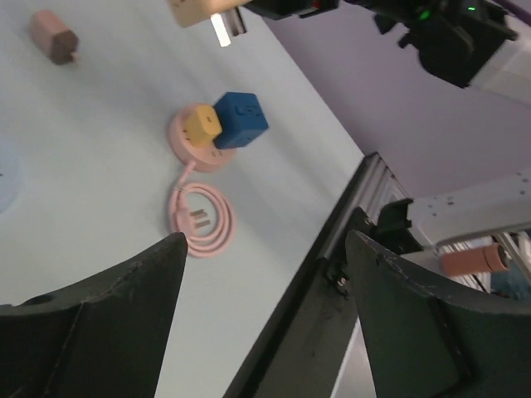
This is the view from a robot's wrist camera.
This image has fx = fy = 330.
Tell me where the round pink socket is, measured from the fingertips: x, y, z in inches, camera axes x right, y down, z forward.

(-3.3, -3.2, 12.4)

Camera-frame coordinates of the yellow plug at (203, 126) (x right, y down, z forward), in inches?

(-3.3, -3.9, 16.6)

